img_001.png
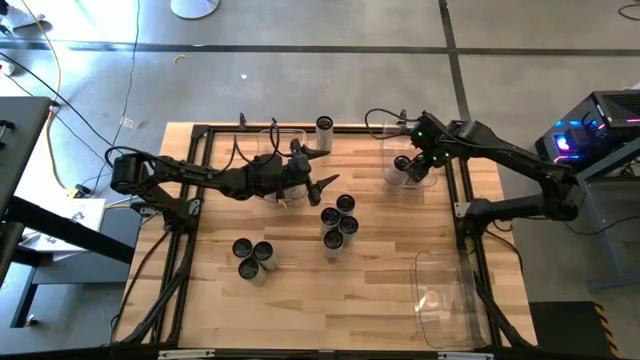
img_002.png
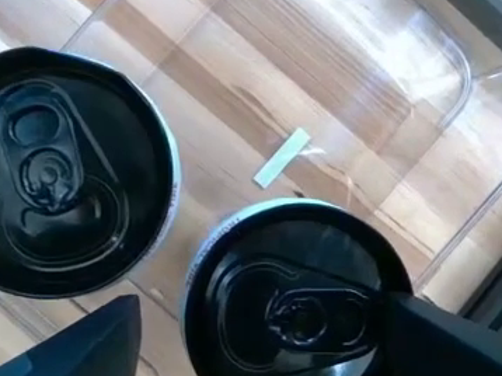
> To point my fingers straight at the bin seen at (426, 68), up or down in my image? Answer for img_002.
up
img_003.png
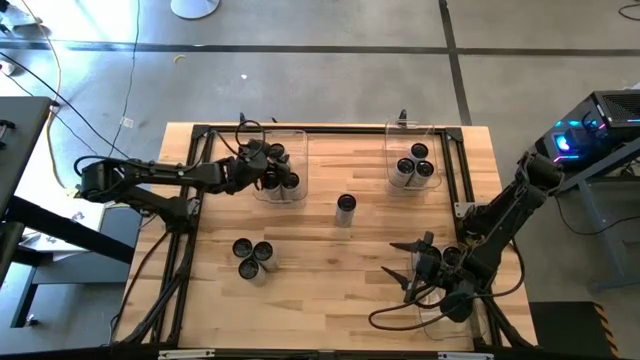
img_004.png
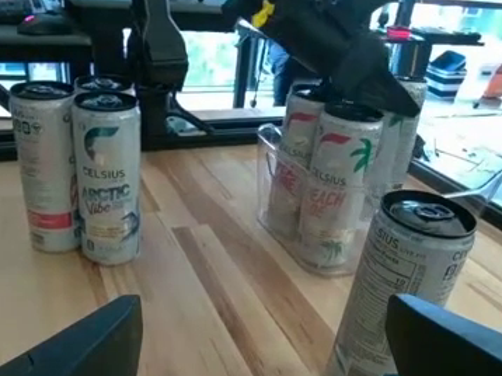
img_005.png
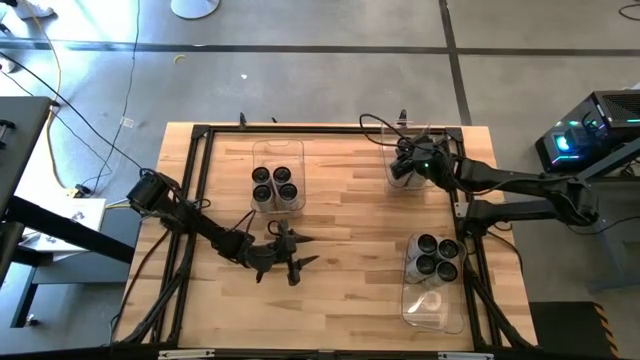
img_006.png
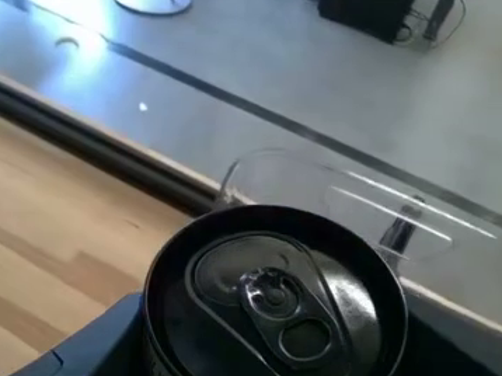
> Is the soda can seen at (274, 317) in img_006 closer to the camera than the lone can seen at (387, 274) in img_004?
Yes
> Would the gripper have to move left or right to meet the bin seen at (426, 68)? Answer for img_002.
right
